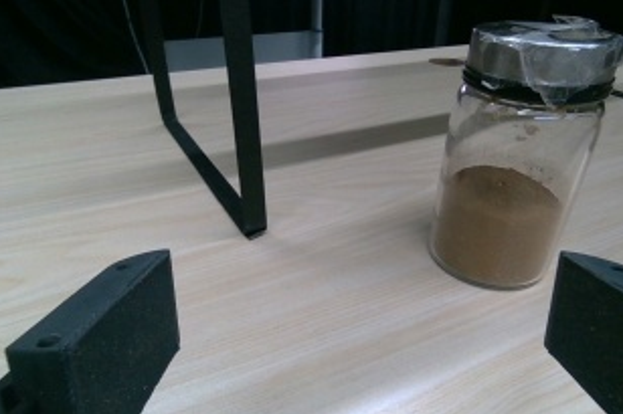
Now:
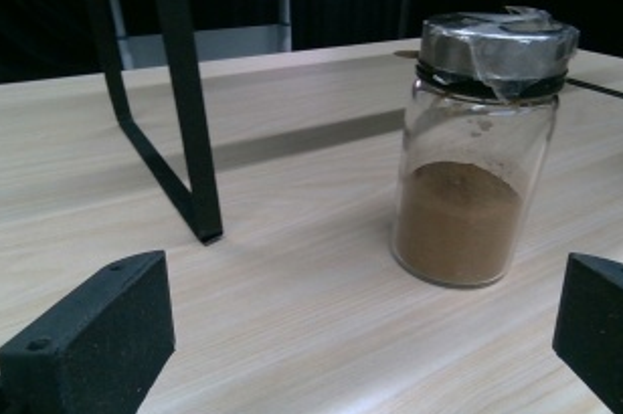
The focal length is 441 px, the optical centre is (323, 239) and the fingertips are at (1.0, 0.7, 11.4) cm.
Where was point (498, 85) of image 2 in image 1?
[546, 91]
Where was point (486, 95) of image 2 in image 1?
[533, 101]
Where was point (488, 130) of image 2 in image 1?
[533, 134]
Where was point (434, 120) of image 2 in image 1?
[480, 124]
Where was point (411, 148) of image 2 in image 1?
[454, 151]
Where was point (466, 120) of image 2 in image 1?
[512, 124]
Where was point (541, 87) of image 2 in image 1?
[588, 94]
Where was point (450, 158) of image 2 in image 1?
[490, 162]
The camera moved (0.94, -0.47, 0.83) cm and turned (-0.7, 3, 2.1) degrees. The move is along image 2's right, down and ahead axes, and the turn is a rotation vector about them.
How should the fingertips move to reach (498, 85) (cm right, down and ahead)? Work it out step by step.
Same point in image 1: (546, 91)
Lens distortion: small, but the point shifts too little to triangulate reliably
Depth ≈ 16.2 cm
Right of the camera = (x - centre x) × depth / focal length = (498 - 323) × 16.2 / 441 = 6.4 cm
Down from the camera = (y - centre y) × depth / focal length = (85 - 239) × 16.2 / 441 = -5.7 cm
From the fingertips = (right, down, depth) - fingertips = (6.4, -5.7, 16.2) - (1.0, 0.7, 11.4) = (5.4, -6.4, 4.8) cm
If I closed now, would that point be between the fingertips? no
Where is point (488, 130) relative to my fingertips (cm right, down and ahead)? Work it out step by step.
Same point in image 1: (533, 134)
Lens distortion: small, but the point shifts too little to triangulate reliably
Depth ≈ 17.2 cm
Right of the camera = (x - centre x) × depth / focal length = (488 - 323) × 17.2 / 441 = 6.4 cm
Down from the camera = (y - centre y) × depth / focal length = (130 - 239) × 17.2 / 441 = -4.3 cm
From the fingertips = (right, down, depth) - fingertips = (6.4, -4.3, 17.2) - (1.0, 0.7, 11.4) = (5.4, -5.0, 5.8) cm
If I closed now, would that point be between the fingertips? no
